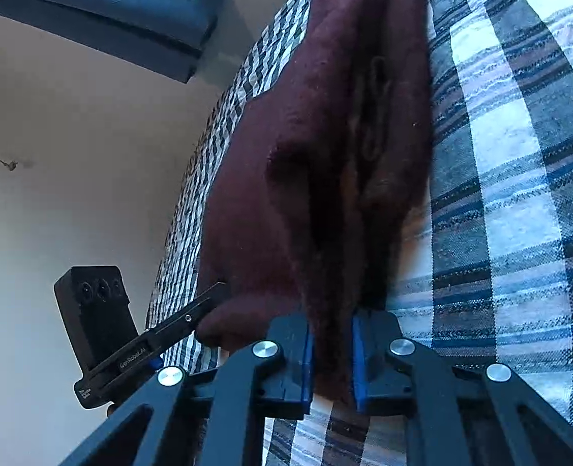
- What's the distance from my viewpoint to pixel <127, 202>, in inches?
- 49.1 in.
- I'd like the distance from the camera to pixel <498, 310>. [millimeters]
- 75 mm.
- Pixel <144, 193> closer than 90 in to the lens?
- Yep.
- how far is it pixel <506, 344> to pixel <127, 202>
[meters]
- 1.416 m.
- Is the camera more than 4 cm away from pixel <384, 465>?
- Yep.
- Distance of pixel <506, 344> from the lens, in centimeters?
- 6.9 cm.
